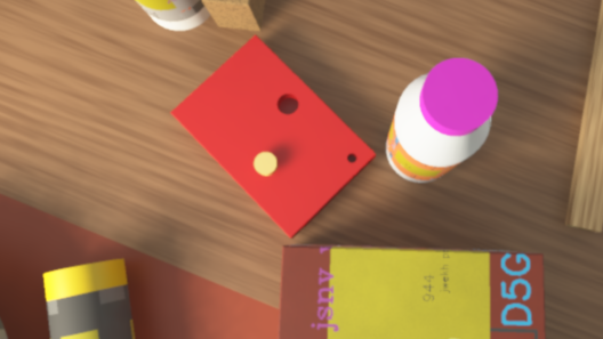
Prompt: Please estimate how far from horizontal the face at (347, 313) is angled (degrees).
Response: 0

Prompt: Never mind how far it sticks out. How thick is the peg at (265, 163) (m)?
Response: 0.013

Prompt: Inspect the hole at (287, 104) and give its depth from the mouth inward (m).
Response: 0.011

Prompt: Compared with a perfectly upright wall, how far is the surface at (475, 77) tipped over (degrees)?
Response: 90

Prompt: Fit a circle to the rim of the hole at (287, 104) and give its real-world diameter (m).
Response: 0.014

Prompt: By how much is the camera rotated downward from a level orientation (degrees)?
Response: 81

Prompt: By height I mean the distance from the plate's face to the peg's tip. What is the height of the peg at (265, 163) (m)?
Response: 0.007

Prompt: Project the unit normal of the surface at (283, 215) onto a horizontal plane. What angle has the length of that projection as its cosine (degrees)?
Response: 90

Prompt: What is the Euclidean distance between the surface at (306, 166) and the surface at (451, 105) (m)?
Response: 0.139

